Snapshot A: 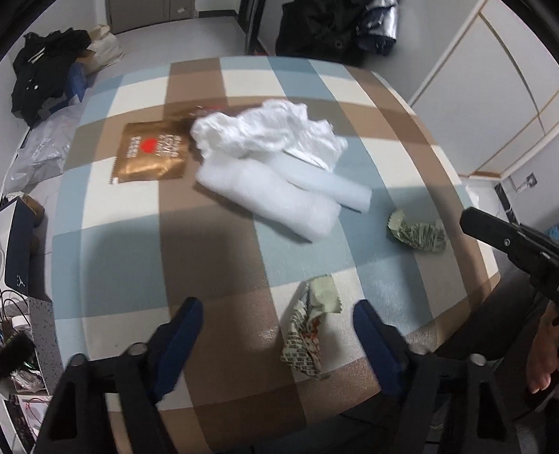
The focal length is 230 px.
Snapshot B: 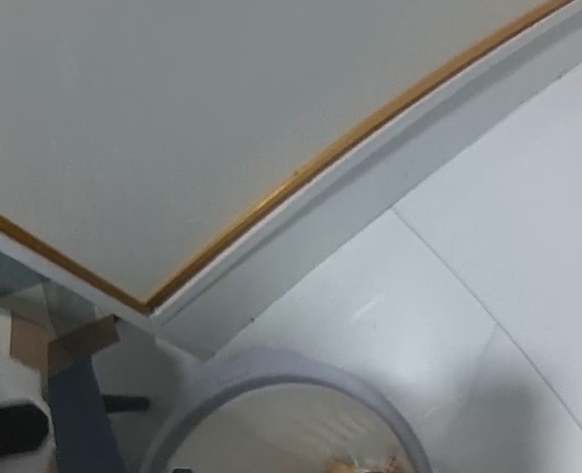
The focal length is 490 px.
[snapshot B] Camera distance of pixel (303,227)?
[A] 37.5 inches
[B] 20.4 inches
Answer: B
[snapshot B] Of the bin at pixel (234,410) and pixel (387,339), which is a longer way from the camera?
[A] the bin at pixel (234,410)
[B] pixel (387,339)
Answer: B
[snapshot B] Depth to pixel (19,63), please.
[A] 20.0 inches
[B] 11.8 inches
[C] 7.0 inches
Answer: B
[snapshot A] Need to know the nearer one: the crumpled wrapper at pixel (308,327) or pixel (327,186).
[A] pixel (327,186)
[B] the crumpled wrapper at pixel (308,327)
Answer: B
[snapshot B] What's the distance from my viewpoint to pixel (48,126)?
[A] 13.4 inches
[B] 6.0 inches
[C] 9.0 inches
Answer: A
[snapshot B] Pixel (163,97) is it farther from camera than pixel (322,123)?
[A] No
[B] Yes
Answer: A
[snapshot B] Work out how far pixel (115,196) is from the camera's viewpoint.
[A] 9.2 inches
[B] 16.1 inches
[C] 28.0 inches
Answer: B
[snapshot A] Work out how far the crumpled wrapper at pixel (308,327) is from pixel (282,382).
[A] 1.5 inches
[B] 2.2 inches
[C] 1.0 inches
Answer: A
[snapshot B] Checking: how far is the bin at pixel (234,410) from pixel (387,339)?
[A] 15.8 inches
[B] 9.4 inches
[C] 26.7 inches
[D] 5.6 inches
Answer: B
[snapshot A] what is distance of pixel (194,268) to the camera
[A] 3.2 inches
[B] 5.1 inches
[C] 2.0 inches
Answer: B
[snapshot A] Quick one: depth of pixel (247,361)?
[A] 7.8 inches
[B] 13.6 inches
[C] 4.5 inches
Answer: C
